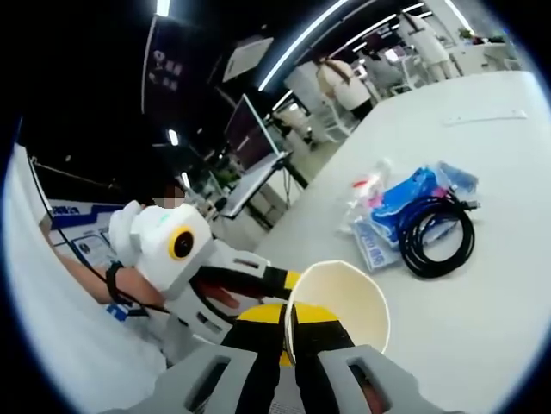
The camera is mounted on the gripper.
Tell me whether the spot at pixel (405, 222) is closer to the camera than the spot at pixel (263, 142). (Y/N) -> Y.
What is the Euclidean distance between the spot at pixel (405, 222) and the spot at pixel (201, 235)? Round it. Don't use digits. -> Twenty-four centimetres.
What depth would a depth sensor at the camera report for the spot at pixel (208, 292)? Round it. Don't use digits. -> Eighteen centimetres.
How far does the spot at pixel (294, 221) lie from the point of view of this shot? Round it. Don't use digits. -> Fifty-one centimetres.
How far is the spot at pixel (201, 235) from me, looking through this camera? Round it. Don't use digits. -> Fourteen centimetres.
